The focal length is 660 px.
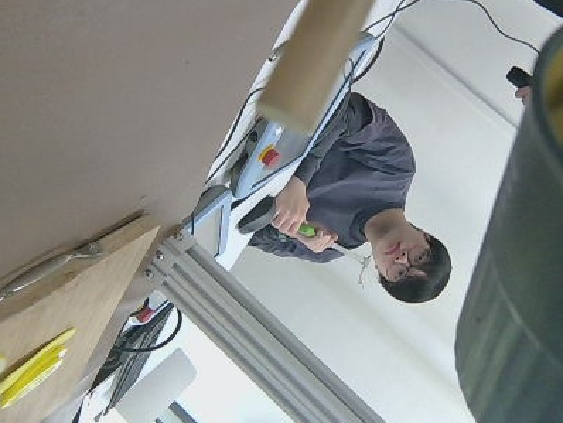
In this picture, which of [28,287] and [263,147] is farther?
[263,147]

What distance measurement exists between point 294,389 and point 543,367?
506mm

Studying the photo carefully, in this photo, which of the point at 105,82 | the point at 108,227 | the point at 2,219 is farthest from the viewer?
the point at 108,227

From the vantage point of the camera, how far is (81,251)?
507 mm

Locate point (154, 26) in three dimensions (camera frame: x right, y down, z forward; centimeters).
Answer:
(-6.8, -10.0, 35.6)

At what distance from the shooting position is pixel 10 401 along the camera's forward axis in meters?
0.57

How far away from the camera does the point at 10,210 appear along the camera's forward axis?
38.7 cm

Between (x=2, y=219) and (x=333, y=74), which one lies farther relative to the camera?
(x=2, y=219)

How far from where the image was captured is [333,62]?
0.09 metres

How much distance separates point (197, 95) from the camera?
0.47m

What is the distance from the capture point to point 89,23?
0.31m

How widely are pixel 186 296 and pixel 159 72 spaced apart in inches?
11.80

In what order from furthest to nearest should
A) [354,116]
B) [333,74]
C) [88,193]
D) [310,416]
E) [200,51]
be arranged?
[354,116], [310,416], [88,193], [200,51], [333,74]

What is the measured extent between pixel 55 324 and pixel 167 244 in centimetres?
13.3

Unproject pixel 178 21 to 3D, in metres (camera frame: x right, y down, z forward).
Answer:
(-0.058, -0.107, 0.372)

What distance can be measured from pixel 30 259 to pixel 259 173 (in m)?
0.66

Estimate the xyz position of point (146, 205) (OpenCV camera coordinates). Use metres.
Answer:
(-0.111, -0.005, 0.558)

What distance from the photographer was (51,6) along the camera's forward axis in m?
0.28

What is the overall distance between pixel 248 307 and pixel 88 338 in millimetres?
157

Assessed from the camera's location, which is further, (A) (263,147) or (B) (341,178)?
(B) (341,178)

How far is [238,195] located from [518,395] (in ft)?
3.13

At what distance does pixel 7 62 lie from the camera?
28.7cm

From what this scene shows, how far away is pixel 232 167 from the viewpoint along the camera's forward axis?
1061 mm
